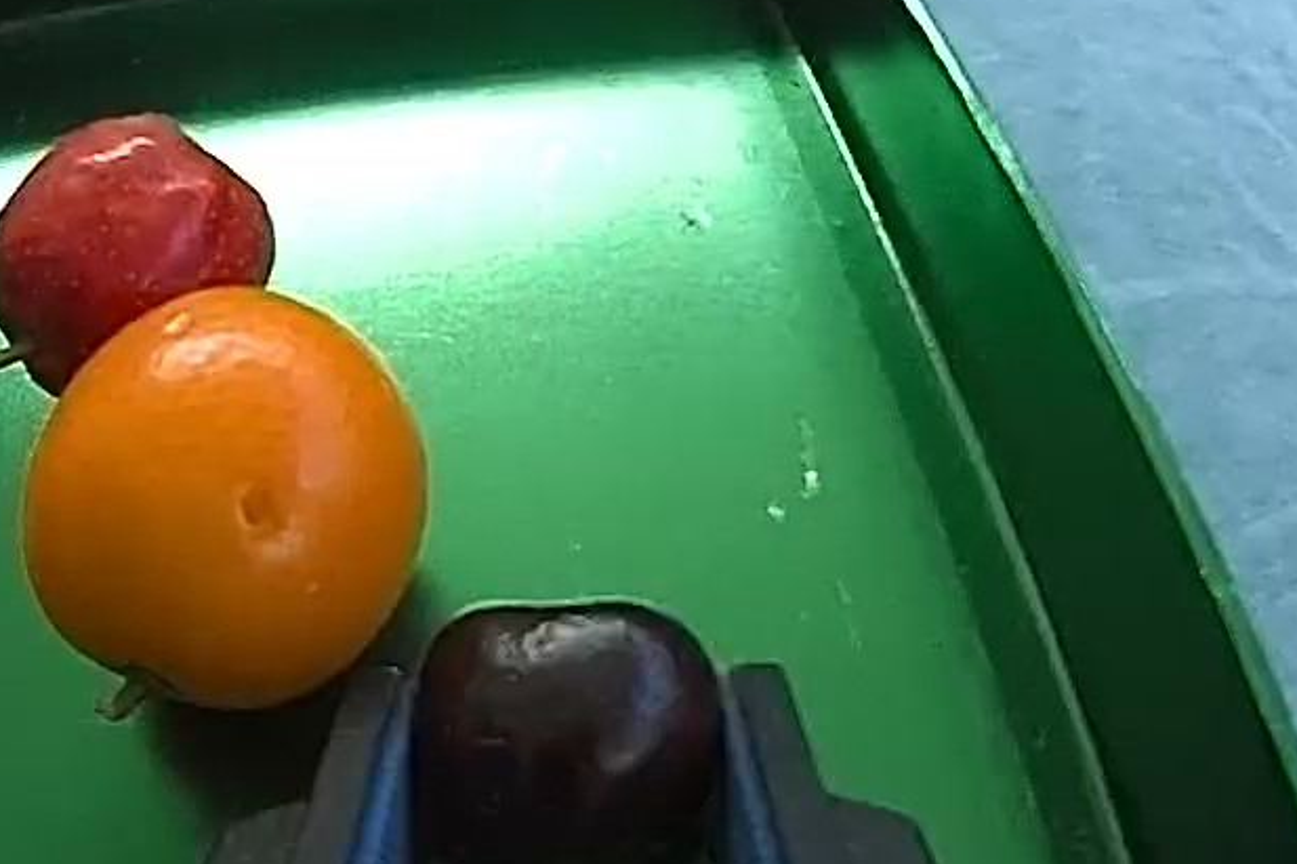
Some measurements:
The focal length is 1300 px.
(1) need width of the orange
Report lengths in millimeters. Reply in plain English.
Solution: The span of the orange from edge to edge is 38 mm.
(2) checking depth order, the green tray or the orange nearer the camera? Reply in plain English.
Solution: Of the orange and the green tray, the one nearer the lens is the orange.
